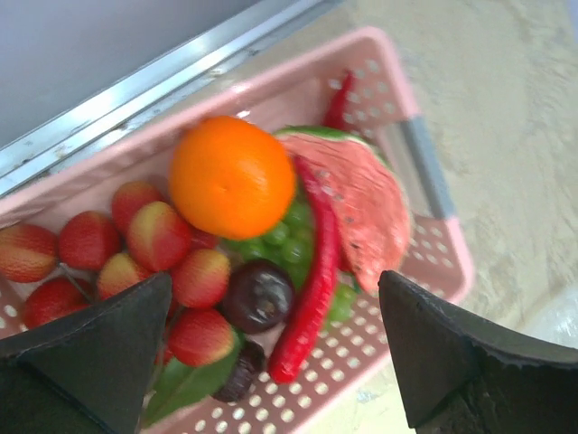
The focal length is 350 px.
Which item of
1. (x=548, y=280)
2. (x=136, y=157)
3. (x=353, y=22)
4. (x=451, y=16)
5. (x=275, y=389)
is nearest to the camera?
(x=136, y=157)

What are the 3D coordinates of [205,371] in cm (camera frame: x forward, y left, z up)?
(22.2, 5.6, -9.6)

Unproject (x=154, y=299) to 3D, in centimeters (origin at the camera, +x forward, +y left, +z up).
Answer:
(12.9, 5.1, -2.9)

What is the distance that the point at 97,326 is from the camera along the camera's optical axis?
0.297 ft

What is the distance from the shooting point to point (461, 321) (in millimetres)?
90

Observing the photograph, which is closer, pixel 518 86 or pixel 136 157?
pixel 136 157

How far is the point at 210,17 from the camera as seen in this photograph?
0.257m

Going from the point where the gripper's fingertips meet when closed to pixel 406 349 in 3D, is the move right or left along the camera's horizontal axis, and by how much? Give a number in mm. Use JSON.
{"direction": "right", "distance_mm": 45}

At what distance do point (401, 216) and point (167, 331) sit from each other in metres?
0.185

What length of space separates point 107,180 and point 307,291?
0.510 ft

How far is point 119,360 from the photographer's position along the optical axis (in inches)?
4.02

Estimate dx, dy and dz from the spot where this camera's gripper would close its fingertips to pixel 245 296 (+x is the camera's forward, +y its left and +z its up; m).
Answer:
(0.078, 0.023, -0.024)

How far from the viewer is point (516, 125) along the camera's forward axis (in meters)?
0.392

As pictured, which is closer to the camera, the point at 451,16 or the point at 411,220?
the point at 411,220

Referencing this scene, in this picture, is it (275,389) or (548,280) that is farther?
(548,280)

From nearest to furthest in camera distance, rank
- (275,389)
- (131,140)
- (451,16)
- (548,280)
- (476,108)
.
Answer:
1. (131,140)
2. (275,389)
3. (451,16)
4. (476,108)
5. (548,280)

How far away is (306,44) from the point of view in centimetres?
28.9

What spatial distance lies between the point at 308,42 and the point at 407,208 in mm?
159

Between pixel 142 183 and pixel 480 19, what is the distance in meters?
0.364

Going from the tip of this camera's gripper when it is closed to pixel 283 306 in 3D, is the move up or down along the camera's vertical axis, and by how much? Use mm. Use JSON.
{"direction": "down", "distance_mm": 33}

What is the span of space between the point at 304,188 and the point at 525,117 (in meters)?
0.313

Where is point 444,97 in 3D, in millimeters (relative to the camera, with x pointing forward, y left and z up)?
(348, -151, 123)

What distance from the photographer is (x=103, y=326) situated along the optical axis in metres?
0.093

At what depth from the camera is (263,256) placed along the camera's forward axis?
240mm

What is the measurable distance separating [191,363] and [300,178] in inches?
5.38

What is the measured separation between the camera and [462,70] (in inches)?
13.92

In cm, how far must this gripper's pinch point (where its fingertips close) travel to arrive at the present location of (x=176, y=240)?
8.2
